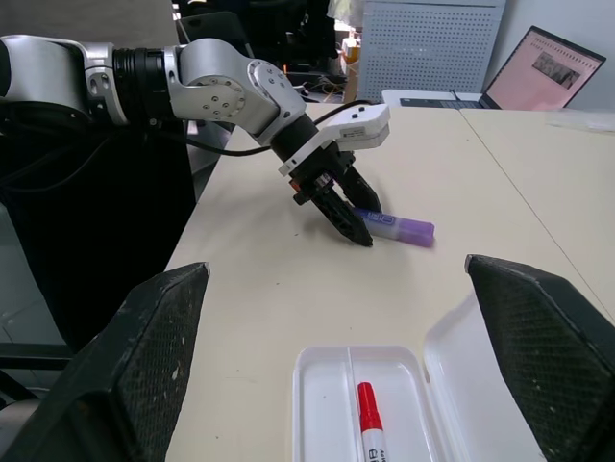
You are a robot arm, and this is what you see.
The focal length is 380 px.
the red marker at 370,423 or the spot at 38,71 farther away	The spot at 38,71
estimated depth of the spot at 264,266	352 mm
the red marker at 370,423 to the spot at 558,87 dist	1182 mm
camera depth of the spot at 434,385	254 mm
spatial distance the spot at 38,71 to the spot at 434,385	356 mm
